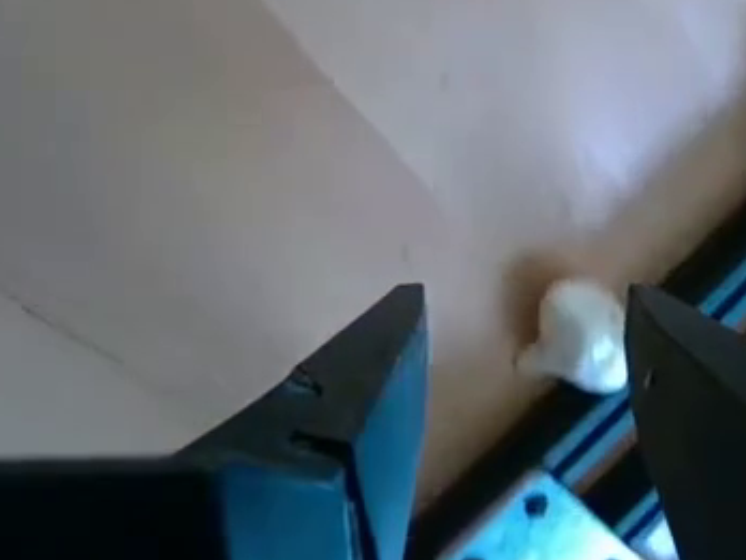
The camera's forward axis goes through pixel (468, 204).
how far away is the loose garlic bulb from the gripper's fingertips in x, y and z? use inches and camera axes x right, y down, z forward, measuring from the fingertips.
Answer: (1.0, 1.0, 4.6)
